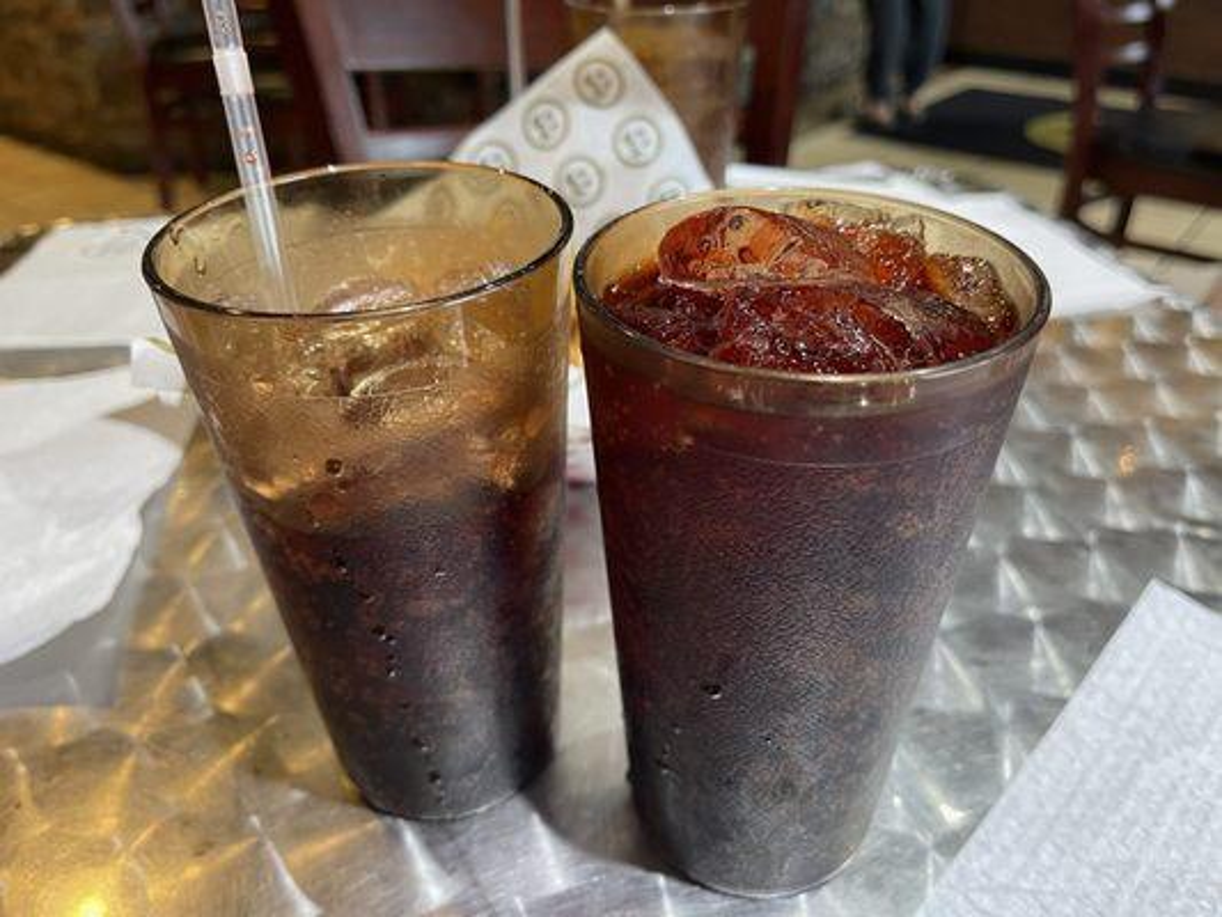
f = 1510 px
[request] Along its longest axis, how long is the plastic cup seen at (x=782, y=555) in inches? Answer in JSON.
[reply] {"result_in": 5.7}
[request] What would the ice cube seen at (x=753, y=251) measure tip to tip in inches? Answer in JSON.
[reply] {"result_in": 1.7}
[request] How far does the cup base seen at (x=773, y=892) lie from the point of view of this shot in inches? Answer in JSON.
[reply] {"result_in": 14.1}
